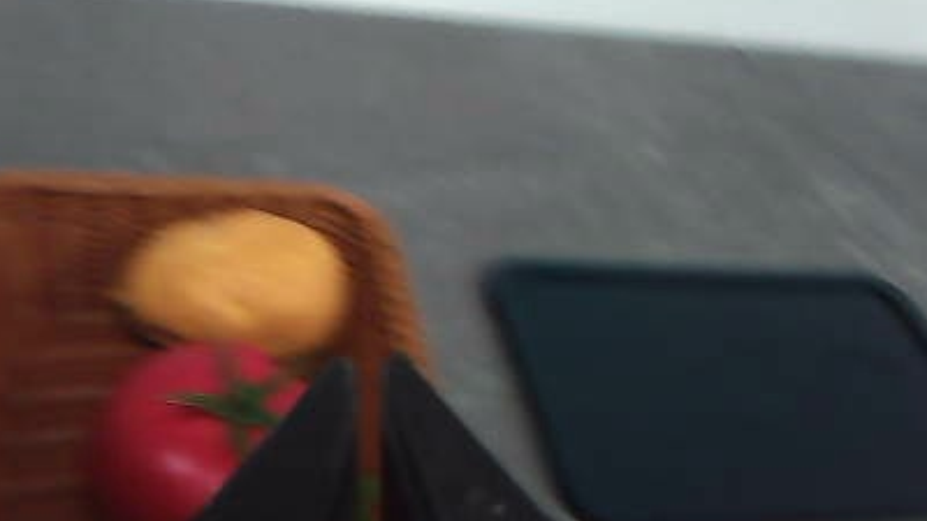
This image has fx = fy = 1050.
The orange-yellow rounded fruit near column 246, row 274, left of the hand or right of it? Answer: left
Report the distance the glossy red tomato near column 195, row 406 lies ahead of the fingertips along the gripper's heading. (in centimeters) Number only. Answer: 20.3
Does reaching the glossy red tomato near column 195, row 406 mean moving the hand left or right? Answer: left
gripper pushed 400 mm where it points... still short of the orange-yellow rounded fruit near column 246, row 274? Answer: no
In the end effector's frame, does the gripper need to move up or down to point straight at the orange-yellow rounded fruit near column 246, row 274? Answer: down
